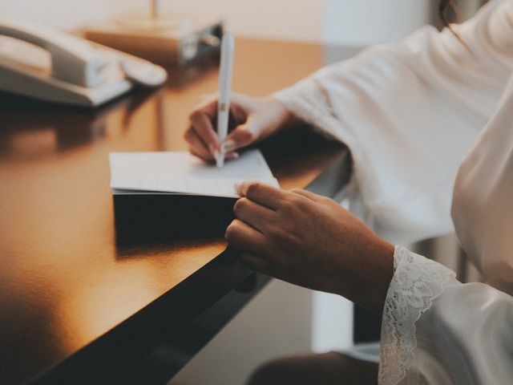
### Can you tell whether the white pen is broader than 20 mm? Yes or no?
No.

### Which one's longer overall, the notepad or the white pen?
Larger one: the notepad.

